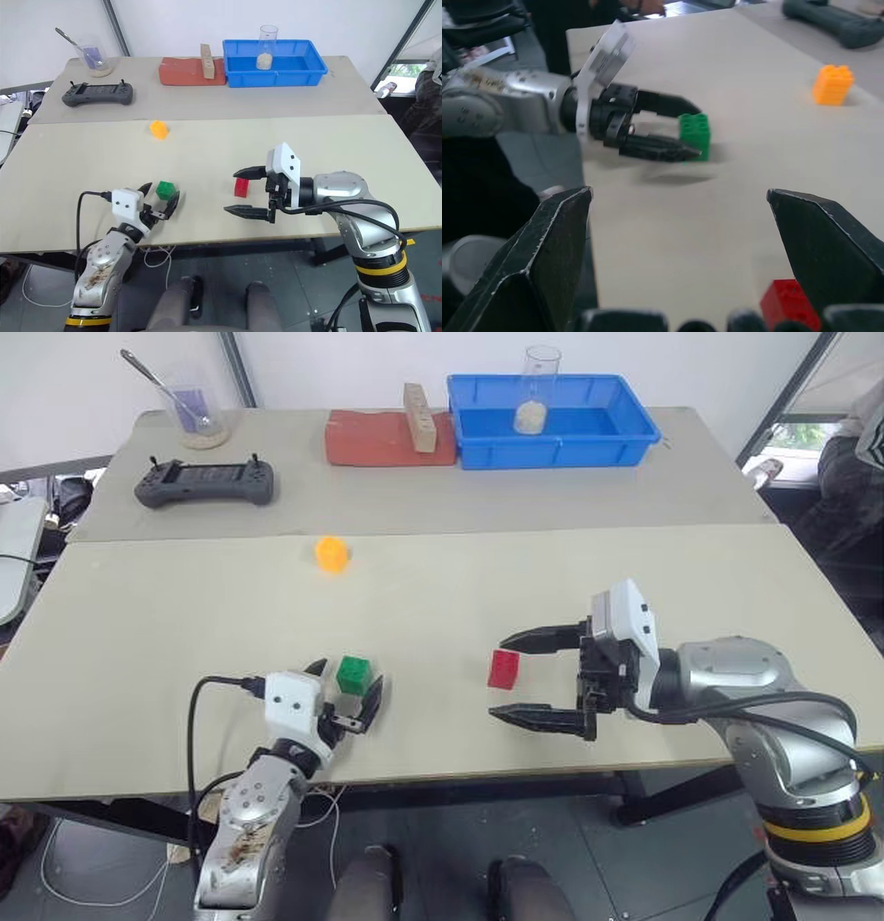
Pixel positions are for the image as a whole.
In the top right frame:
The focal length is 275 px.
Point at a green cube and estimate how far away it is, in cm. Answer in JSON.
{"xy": [694, 135], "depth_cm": 26.6}
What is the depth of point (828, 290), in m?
0.07
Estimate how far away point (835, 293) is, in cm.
6.8
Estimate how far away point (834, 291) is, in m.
0.07
